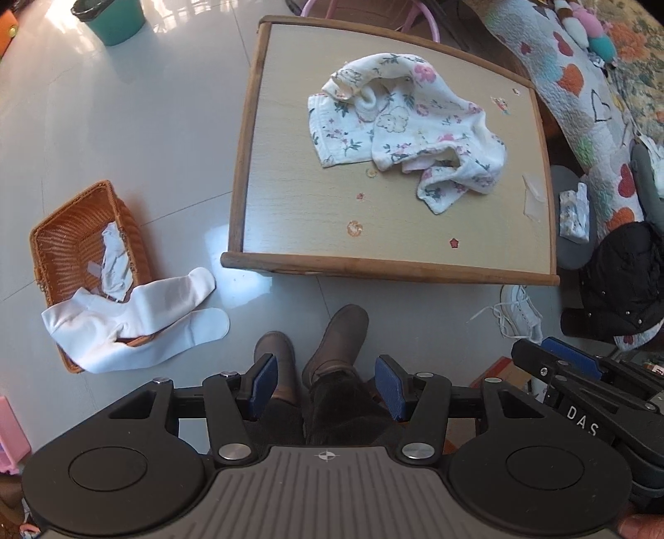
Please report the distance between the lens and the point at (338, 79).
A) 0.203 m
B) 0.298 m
B
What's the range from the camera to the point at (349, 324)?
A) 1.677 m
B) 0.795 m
B
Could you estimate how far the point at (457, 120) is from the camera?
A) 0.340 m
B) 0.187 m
A
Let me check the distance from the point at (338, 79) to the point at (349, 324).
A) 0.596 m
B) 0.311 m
A
